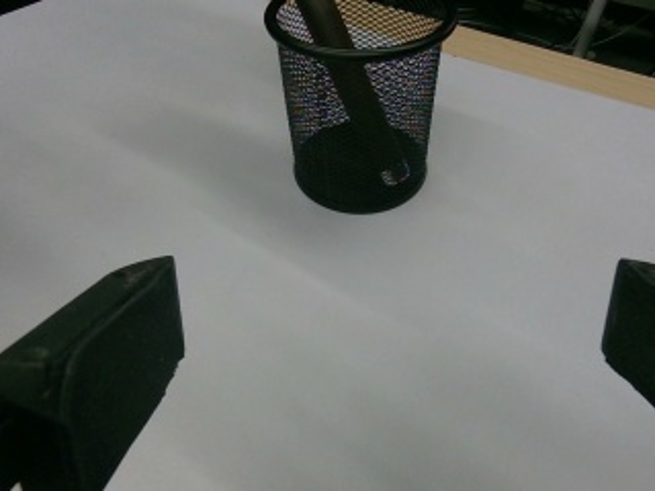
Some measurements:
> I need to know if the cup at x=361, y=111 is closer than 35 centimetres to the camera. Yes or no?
yes
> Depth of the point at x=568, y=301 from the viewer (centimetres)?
21.3 centimetres
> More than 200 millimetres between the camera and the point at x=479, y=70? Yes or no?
yes
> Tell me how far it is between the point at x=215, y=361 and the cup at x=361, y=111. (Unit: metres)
0.132 metres
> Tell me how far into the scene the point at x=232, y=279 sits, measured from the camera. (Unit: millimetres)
233 millimetres
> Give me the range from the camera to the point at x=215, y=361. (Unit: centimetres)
20.5 centimetres
